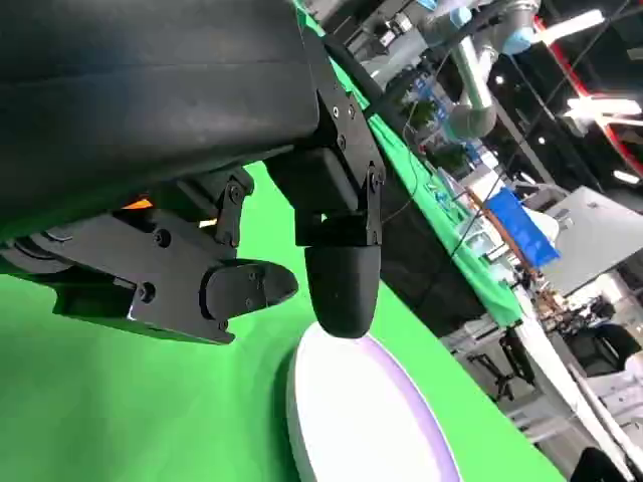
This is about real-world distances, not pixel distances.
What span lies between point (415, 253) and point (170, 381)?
875 millimetres

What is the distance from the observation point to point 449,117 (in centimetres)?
168.5

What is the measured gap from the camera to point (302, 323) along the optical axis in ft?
1.119

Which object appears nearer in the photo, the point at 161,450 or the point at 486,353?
the point at 161,450

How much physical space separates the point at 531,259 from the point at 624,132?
559.9 cm

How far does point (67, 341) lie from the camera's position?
0.574 ft

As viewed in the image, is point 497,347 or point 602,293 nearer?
point 497,347

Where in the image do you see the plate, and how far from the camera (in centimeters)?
(367, 423), 31.6 centimeters

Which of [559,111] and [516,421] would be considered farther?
[559,111]

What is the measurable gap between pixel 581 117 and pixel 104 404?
255.28 inches

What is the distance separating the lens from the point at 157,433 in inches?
7.09

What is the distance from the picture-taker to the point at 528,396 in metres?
1.221

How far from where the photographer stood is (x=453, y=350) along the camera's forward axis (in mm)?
1100

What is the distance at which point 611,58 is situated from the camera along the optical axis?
458.0cm

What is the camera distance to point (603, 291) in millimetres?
4483

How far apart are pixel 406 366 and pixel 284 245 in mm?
203

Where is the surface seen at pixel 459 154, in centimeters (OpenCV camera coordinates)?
(173.3, -115.8, 515.8)

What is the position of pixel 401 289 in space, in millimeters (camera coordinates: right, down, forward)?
(200, 127, 1063)
